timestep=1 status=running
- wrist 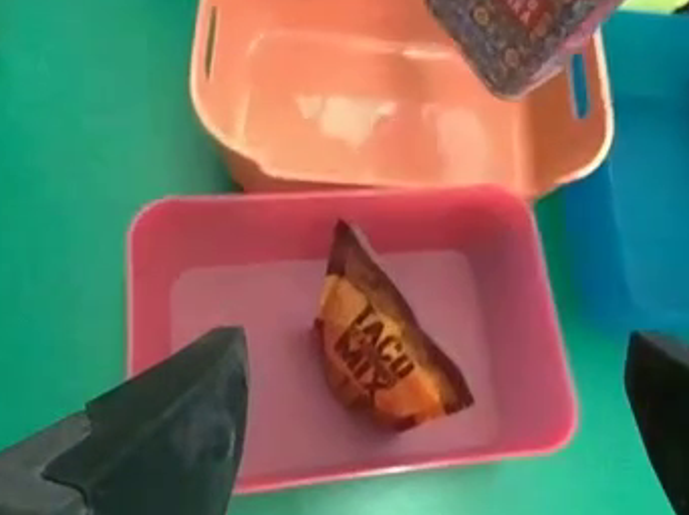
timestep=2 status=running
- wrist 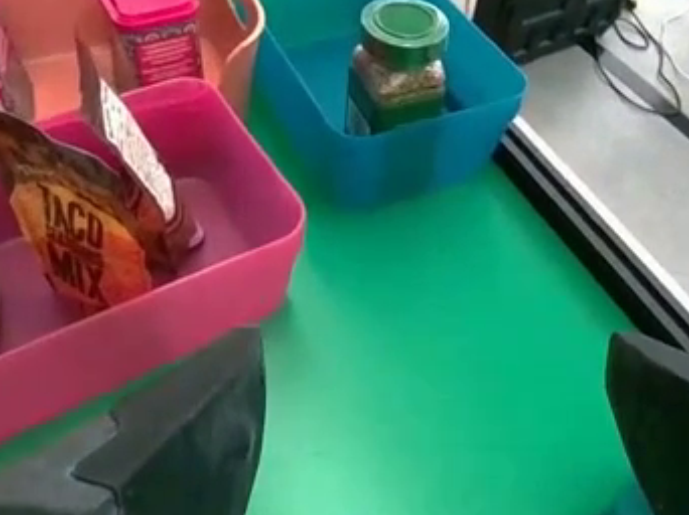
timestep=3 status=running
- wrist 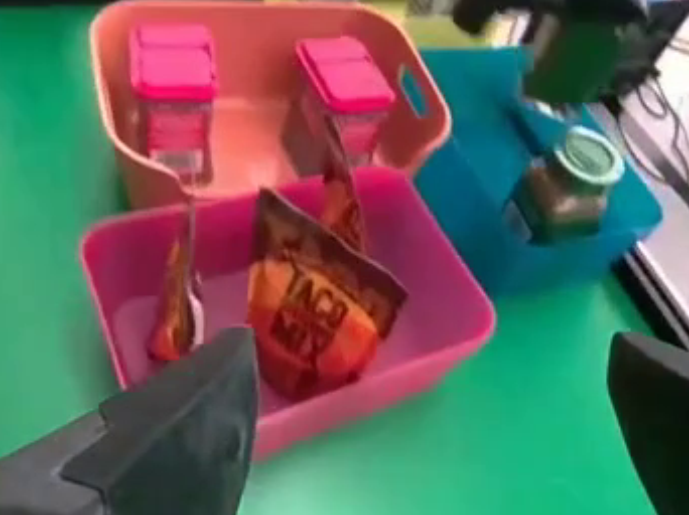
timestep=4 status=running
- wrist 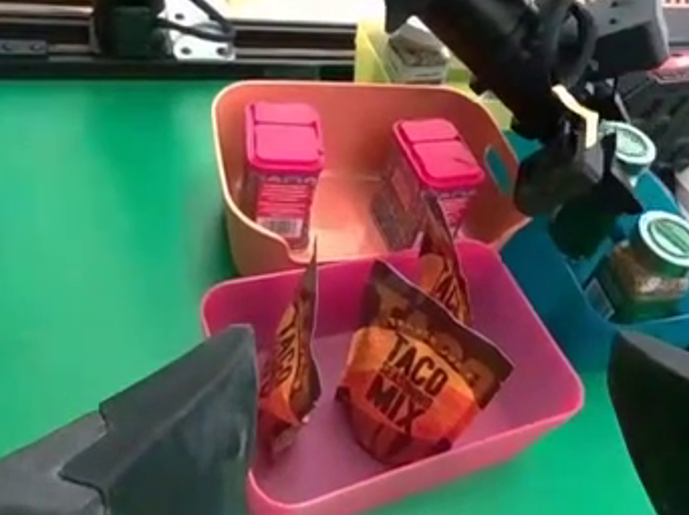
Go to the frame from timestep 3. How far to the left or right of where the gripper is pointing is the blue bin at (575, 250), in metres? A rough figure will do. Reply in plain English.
The left/right displacement of the blue bin at (575, 250) relative to the tool tip is 0.11 m right.
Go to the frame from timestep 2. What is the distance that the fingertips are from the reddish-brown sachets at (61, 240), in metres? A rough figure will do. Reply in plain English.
Measured from the fingertips, the reddish-brown sachets at (61, 240) is 0.22 m away.
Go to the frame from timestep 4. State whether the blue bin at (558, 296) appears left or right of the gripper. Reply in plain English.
To center on the blue bin at (558, 296), the arm must translate right.
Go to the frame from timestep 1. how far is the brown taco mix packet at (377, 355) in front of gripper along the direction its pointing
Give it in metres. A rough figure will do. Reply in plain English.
The approach depth from the fingertips to the brown taco mix packet at (377, 355) is about 0.15 m.
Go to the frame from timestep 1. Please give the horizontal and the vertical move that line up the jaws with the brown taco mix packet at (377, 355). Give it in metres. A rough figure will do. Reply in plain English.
The in-plane displacement between the gripper axis and the brown taco mix packet at (377, 355) amounts to 0.01 m left and 0.08 m down.
